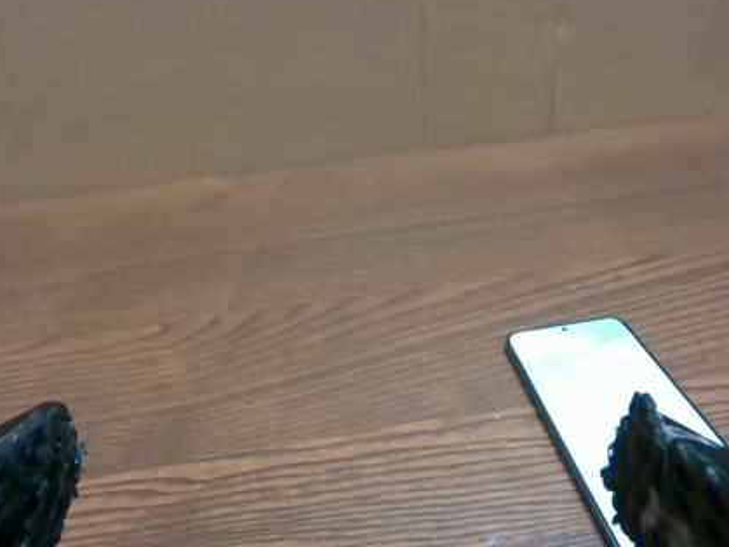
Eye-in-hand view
[request] Which way is the phone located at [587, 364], left or right of the gripper jaws?
[reply] Right
[request] How far does the hand have to reach forward to get level with the phone? Roughly is fine.
[reply] 18 cm
